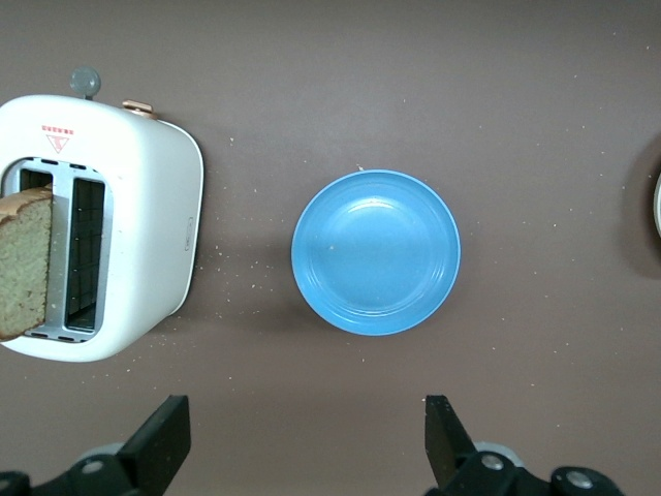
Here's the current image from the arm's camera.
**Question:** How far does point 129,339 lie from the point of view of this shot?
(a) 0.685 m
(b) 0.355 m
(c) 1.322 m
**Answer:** (b)

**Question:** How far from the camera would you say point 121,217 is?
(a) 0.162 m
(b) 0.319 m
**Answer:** (b)

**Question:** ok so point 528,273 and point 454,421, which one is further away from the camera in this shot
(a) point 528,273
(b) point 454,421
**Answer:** (a)

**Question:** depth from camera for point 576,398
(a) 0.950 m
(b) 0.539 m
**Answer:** (b)

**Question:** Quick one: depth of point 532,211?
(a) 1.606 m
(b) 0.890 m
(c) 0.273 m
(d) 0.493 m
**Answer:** (d)

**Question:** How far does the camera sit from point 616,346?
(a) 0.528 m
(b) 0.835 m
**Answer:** (a)

